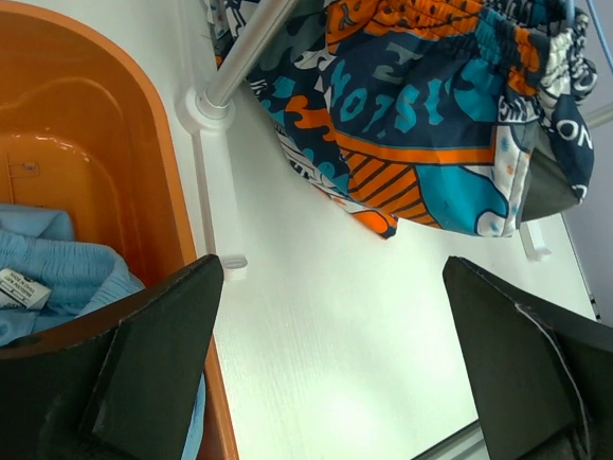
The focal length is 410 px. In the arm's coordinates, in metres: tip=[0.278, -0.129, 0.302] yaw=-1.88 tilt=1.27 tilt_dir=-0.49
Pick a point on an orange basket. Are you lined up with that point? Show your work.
Orange basket: pixel (88, 151)
Where the gripper would land if lowered straight down: (175, 323)
Gap right in the picture ≈ -0.100 m
Gap up in the picture ≈ 0.140 m
Picture right, in the arm's axes = (cos(yaw), sin(yaw)) = (cos(-1.88), sin(-1.88)) = (-0.304, -0.953)
Picture up, in the arm's axes = (-sin(yaw), cos(yaw)) = (0.953, -0.304)
Move = gap right · picture right + gap up · picture up = -0.100 · (-0.304, -0.953) + 0.140 · (0.953, -0.304) = (0.164, 0.053) m
Goal = tip + move = (0.278, -0.129) + (0.164, 0.053) = (0.442, -0.076) m
Length of the move = √(0.164² + 0.053²) = 0.172 m
Lined up (within 0.02 m)? 0.172 ≥ 0.02, so no
